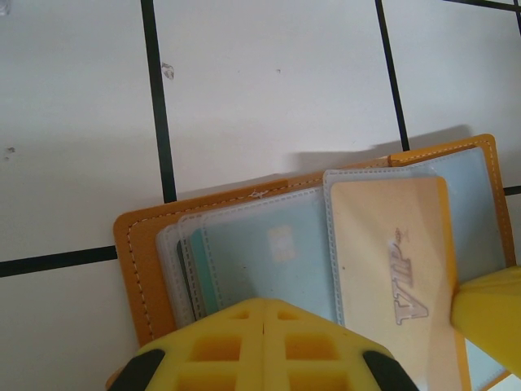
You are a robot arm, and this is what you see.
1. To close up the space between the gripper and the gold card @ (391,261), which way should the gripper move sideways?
right
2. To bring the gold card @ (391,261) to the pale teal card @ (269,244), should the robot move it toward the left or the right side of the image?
left
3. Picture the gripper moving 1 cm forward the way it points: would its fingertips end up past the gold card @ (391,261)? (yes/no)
No
